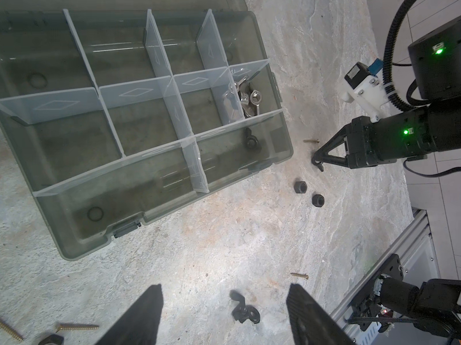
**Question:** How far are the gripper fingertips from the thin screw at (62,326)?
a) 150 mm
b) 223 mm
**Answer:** b)

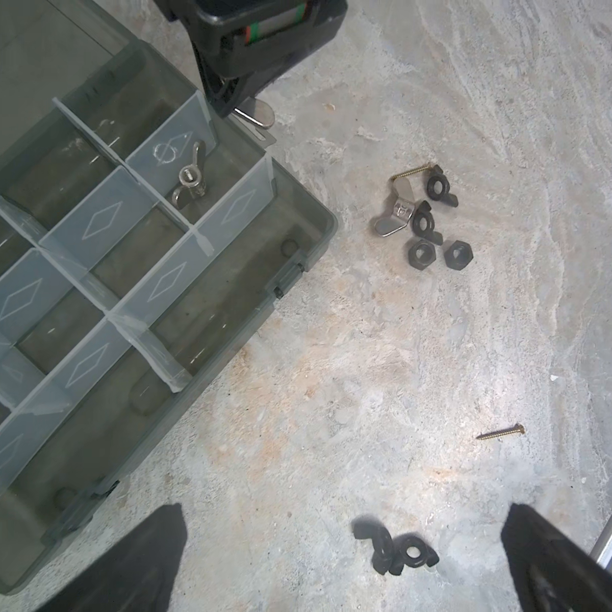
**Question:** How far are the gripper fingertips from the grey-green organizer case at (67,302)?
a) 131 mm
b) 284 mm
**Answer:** b)

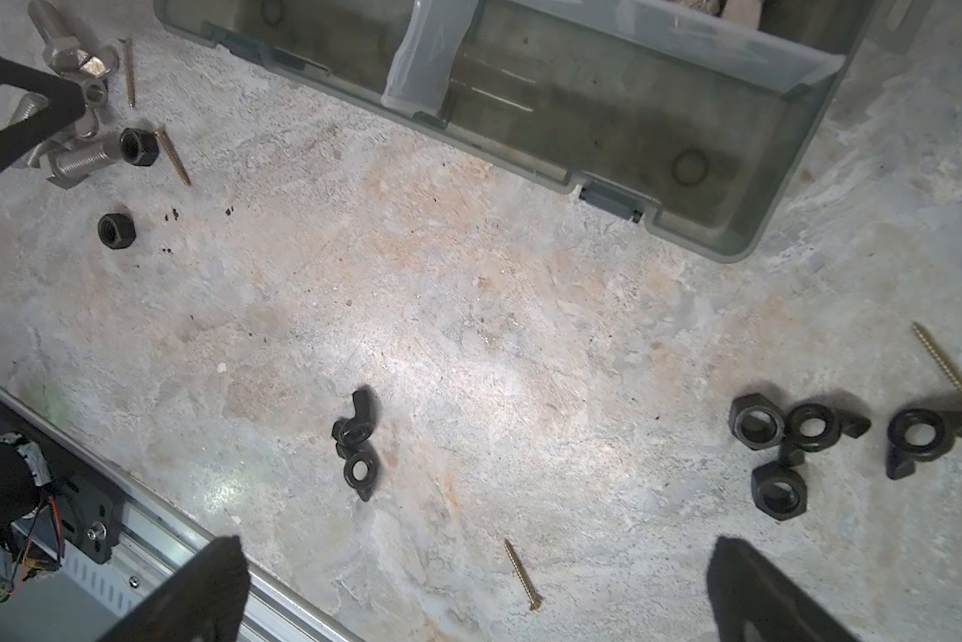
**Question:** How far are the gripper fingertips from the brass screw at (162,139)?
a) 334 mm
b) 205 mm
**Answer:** a)

